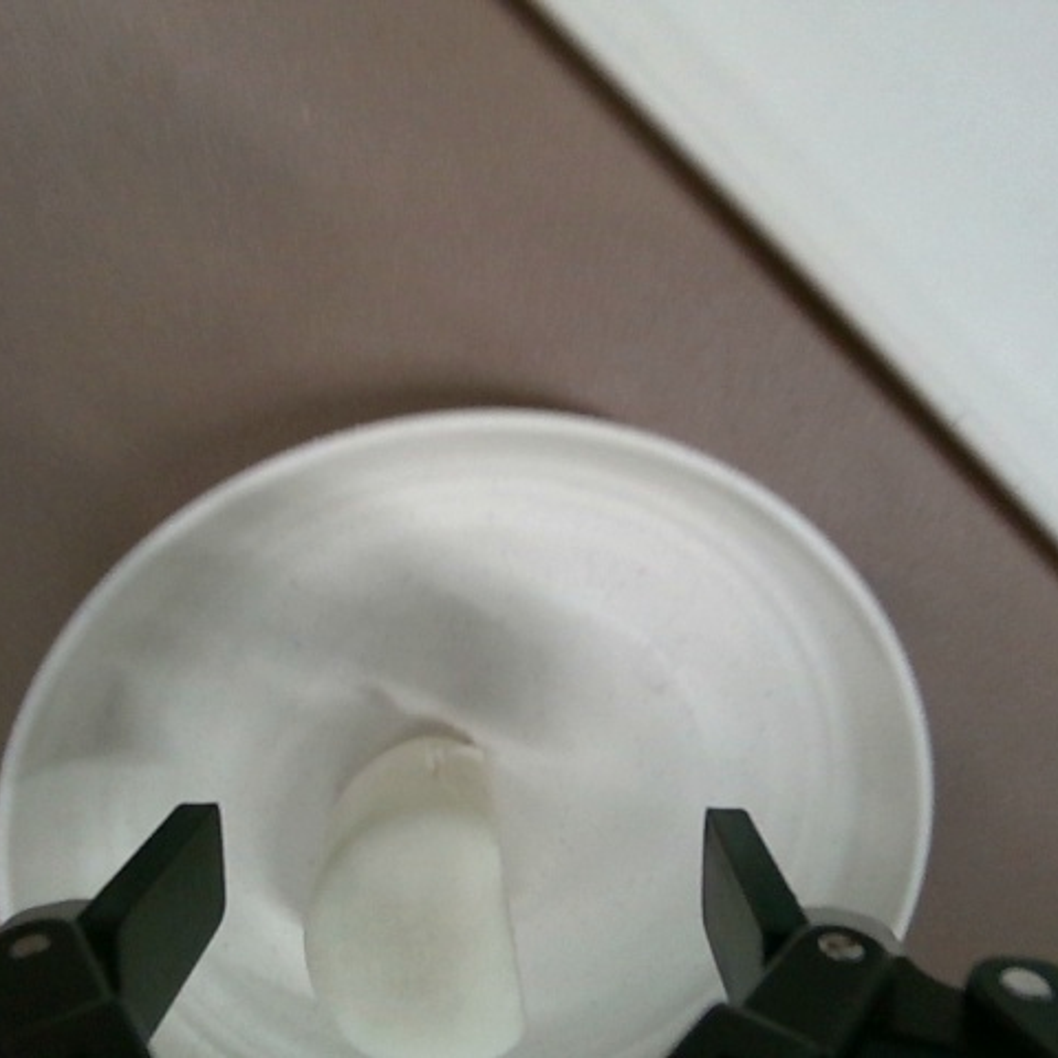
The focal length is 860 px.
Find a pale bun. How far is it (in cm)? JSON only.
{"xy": [415, 915], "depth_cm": 14.7}
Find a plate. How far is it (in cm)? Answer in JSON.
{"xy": [466, 455], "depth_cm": 16.7}
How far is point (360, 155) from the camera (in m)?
0.163
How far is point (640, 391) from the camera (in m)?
0.181
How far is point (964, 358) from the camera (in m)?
0.185
